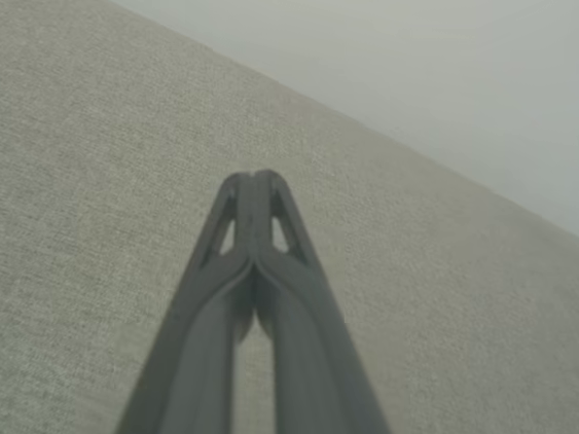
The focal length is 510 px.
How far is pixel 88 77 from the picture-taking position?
0.315 meters

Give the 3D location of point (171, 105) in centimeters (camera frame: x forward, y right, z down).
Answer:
(34.0, -8.1, -7.7)

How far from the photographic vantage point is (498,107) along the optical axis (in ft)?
2.291

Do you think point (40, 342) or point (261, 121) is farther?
point (261, 121)

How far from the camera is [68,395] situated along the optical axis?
7.38 inches

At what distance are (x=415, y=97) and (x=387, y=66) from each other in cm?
6.4

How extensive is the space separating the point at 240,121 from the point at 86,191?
0.492 feet

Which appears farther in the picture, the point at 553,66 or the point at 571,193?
the point at 571,193

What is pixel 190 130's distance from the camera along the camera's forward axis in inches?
13.00

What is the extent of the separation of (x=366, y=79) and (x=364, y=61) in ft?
0.090

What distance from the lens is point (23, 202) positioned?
0.227 m

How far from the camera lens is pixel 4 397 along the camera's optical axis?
0.177 m

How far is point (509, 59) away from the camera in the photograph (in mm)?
651

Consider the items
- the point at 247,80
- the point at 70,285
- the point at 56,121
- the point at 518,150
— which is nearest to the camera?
the point at 70,285

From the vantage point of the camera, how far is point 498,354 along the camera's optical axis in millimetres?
329

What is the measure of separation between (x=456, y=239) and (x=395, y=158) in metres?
0.100

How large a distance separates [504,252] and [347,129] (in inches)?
6.76

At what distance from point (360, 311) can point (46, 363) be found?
0.164m

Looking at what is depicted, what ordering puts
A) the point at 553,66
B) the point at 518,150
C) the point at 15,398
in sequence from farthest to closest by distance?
1. the point at 518,150
2. the point at 553,66
3. the point at 15,398

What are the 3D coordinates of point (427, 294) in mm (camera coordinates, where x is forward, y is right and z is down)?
(335, 89, 49)

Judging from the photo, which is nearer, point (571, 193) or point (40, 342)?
point (40, 342)

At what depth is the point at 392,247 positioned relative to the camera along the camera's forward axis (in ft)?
1.155

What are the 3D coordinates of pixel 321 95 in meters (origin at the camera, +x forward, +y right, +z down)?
(0.686, 0.045, -0.170)
